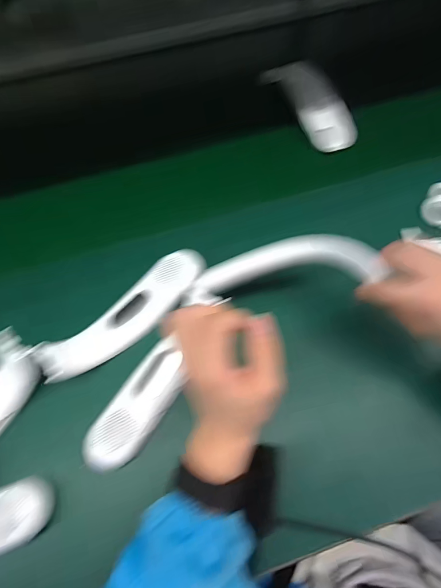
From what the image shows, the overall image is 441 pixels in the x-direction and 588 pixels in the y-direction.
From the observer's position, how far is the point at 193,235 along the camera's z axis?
3.002 ft

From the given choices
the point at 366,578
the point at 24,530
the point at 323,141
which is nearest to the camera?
the point at 24,530

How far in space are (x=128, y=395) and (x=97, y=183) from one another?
0.61 m

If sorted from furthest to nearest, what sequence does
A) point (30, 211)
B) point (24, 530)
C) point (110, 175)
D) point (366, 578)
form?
1. point (110, 175)
2. point (30, 211)
3. point (366, 578)
4. point (24, 530)

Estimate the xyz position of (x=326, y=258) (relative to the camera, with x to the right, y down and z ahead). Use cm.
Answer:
(10.3, -3.5, 34.1)

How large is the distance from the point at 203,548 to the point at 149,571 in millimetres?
46

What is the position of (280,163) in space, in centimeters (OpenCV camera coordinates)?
(14.3, -31.0, 83.1)

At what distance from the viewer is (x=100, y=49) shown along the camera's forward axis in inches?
30.78

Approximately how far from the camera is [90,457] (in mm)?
346

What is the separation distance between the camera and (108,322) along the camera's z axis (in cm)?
40.0

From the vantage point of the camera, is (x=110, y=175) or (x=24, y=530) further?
(x=110, y=175)

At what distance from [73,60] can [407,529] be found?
1.05 metres

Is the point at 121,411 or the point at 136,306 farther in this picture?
the point at 136,306

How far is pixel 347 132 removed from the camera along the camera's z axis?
52.5 centimetres

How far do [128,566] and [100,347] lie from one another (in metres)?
0.19

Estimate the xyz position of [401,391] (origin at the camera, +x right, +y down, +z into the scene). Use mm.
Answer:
(212, 114, 411)

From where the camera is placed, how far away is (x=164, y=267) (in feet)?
1.38

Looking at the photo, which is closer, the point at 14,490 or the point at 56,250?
the point at 14,490

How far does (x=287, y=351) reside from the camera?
476 mm

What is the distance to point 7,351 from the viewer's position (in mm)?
353

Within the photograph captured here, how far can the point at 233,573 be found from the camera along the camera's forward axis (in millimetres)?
259

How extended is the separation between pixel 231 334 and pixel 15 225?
63.3cm

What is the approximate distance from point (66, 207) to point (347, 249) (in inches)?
26.14
